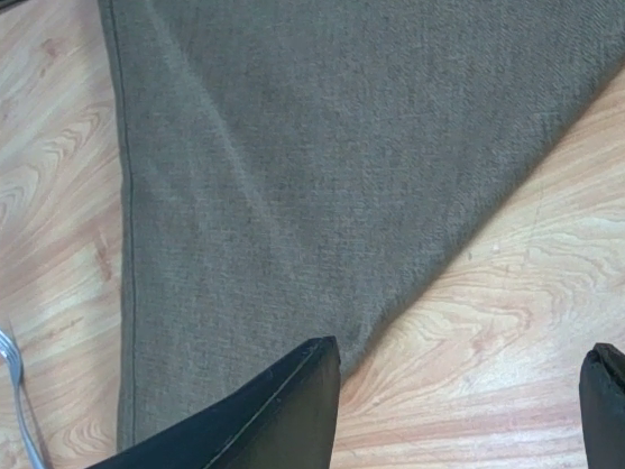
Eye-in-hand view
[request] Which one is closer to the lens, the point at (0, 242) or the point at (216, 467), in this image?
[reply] point at (216, 467)
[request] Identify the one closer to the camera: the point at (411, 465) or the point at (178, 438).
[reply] point at (178, 438)
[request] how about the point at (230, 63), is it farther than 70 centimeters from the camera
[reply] no
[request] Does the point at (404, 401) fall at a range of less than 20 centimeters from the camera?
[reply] no
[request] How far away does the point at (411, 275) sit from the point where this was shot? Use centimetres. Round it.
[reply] 34
